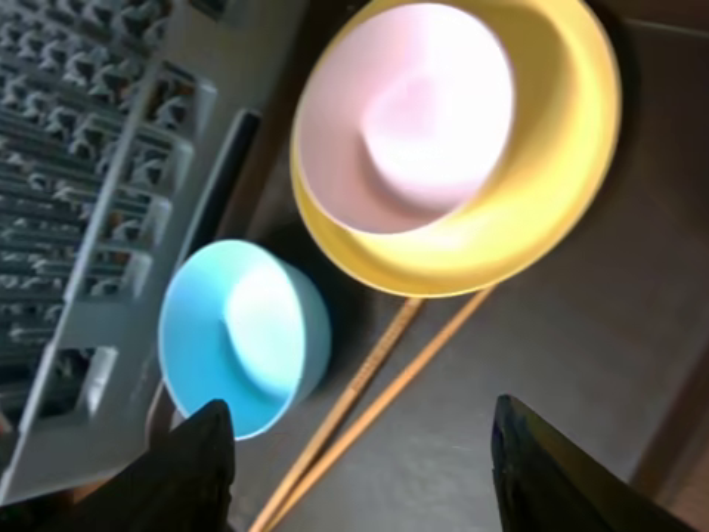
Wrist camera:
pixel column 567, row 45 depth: 0.232 meters.
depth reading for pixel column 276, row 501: 0.310 meters.
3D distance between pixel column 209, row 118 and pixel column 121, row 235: 0.091 meters.
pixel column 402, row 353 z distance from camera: 0.282 meters.
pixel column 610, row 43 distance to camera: 0.238 meters.
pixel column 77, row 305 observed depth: 0.292 meters.
